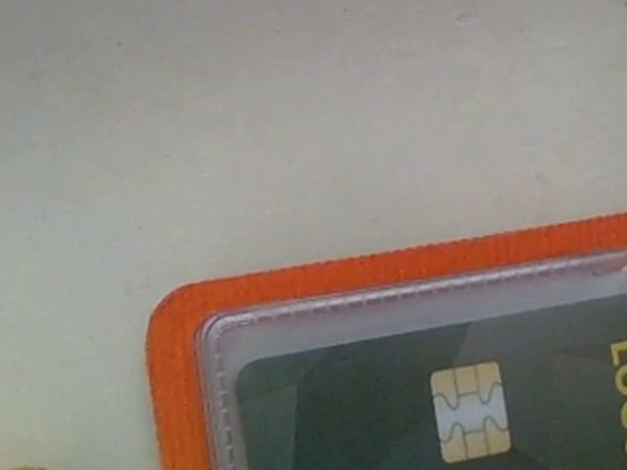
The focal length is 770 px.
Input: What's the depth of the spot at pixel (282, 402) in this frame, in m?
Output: About 0.100 m
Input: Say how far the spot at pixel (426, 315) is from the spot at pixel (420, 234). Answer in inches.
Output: About 0.5 in
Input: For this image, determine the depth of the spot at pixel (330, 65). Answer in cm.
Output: About 10.5 cm
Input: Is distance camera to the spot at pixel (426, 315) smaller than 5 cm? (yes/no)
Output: No
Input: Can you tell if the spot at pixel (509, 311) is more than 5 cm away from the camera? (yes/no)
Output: Yes
